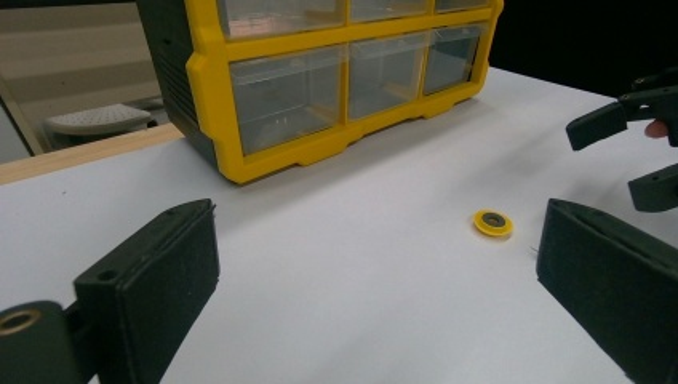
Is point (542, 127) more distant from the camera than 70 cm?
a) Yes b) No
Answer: b
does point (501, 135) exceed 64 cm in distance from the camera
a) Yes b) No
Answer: b
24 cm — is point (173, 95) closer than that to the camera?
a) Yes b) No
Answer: b
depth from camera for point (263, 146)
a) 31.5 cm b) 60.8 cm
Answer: a
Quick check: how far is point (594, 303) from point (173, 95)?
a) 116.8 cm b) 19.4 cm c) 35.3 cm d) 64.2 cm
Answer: c
